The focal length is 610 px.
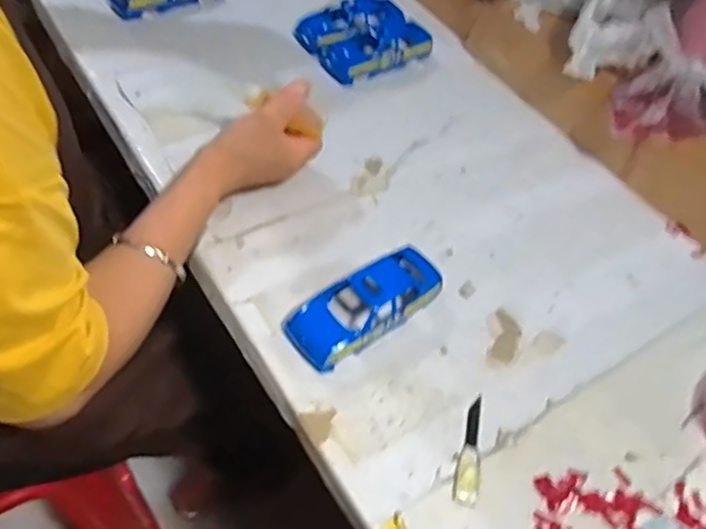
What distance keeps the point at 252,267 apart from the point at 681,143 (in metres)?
0.412

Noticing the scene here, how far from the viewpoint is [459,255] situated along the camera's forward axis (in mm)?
544

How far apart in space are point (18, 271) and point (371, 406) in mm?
253

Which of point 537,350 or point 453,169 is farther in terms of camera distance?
point 453,169

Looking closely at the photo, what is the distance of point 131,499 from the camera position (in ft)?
2.993

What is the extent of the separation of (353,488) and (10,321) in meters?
0.239

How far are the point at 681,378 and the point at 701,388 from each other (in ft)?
0.047

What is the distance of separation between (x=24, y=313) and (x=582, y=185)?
51.6 centimetres

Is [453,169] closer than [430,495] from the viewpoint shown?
No

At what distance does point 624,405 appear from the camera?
0.482 m

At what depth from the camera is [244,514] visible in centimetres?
102.2

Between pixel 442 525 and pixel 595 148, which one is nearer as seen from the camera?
pixel 442 525

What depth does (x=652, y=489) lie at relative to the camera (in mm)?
443

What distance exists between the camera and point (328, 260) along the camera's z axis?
51.7cm

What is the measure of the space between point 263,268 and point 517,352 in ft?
0.696

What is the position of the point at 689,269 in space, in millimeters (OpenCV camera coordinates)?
(299, 4, 583)

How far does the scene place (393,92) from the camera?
66.5 centimetres

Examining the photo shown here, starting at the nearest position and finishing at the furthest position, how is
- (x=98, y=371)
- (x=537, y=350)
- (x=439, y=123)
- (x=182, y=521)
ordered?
(x=98, y=371) → (x=537, y=350) → (x=439, y=123) → (x=182, y=521)

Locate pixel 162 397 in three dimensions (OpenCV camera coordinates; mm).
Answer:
(-191, 134, 598)

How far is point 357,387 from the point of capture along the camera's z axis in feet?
1.475

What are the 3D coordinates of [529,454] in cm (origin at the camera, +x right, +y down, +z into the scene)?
(12.2, 13.3, 44.3)

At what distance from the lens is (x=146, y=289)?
16.94 inches

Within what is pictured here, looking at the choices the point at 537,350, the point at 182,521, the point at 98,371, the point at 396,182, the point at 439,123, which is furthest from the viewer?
the point at 182,521
